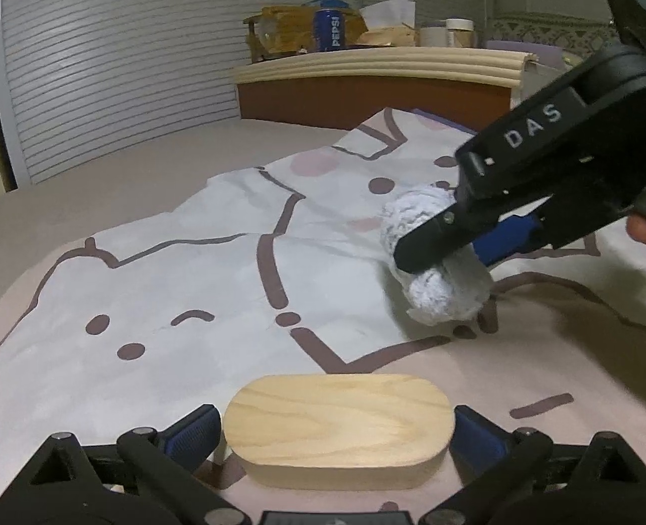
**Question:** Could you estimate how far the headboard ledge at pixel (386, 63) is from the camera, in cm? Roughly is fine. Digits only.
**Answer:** 46

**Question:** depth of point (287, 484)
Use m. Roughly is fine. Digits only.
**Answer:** 0.12

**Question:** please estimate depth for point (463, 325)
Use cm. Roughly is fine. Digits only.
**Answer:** 19

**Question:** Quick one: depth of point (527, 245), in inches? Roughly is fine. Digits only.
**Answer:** 7

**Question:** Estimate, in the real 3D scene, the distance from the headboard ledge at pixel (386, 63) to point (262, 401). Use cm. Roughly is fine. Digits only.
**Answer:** 48

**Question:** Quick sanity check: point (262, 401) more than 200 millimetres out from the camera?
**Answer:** no

